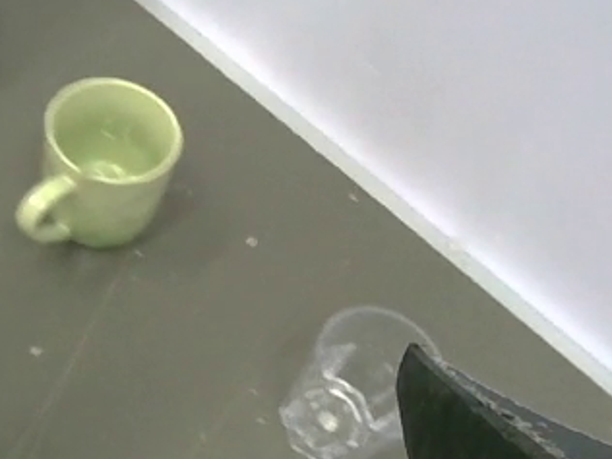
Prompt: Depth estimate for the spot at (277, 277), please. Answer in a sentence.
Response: It's 0.575 meters away.

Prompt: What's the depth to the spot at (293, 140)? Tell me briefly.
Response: About 0.661 meters.

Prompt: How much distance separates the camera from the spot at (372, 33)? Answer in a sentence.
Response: It's 0.613 meters away.

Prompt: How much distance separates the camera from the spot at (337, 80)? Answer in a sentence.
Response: It's 0.655 meters away.

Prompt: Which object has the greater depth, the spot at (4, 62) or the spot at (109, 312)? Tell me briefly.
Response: Probably the spot at (4, 62).

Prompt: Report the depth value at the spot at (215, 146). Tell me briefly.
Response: 0.627 meters from the camera.

